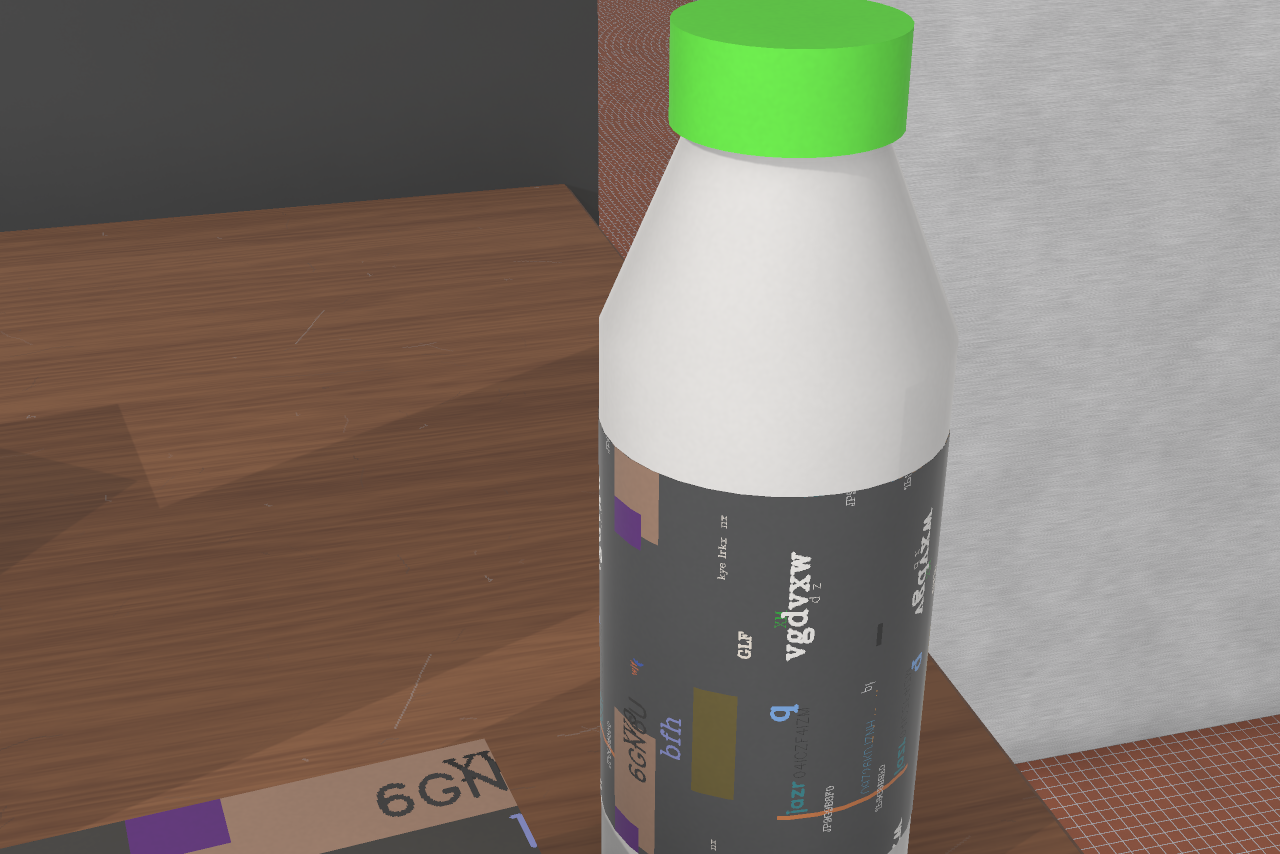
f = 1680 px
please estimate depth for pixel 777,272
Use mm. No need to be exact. 202 mm, roughly.
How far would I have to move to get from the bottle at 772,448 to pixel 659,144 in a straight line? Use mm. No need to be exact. The distance is about 2943 mm.
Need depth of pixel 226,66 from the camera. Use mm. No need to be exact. Depth: 517 mm.
